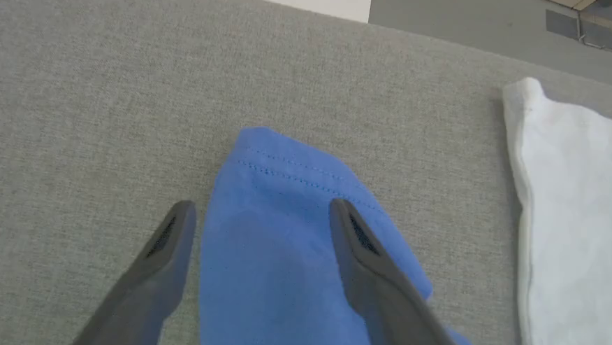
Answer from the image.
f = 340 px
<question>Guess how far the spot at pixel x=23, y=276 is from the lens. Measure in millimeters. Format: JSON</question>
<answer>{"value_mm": 136}</answer>
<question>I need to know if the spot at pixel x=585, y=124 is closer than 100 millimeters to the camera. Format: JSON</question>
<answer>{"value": false}</answer>
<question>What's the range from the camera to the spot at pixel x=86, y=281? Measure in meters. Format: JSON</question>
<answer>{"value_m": 0.141}</answer>
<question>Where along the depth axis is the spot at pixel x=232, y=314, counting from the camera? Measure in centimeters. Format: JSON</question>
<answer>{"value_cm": 15.3}</answer>
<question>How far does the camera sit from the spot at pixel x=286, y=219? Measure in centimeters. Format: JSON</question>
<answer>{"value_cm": 16.9}</answer>
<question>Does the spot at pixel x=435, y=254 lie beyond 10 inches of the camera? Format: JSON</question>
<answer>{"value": false}</answer>
